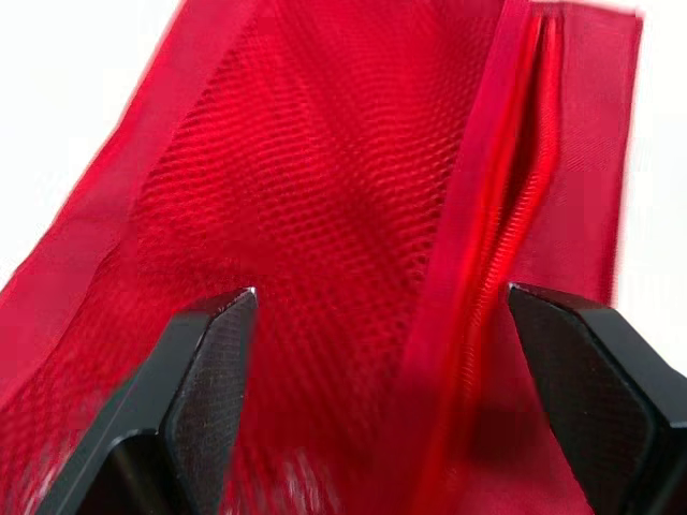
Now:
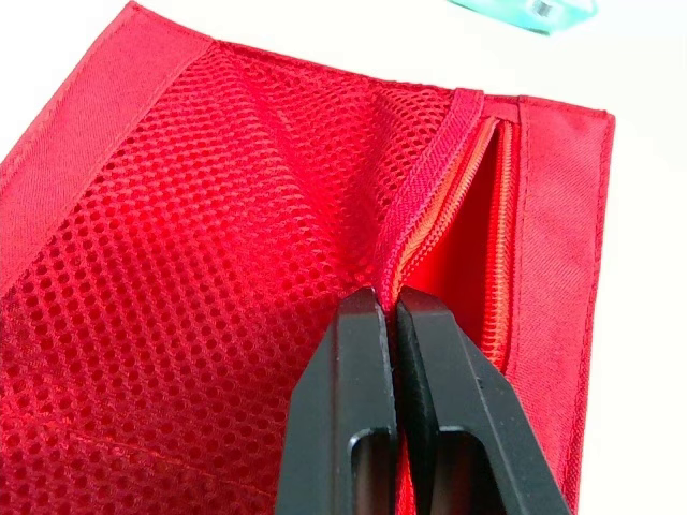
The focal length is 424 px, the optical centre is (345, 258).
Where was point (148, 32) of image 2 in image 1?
out of view
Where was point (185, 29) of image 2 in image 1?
out of view
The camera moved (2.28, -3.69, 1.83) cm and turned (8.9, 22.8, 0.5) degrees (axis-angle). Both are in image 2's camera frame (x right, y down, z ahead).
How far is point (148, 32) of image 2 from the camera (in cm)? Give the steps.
Match in image 1: out of view, so can't triangulate
Depth by eye ≈ 15.5 cm
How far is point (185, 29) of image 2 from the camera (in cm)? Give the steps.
Match in image 1: out of view, so can't triangulate
Depth by eye ≈ 15.4 cm
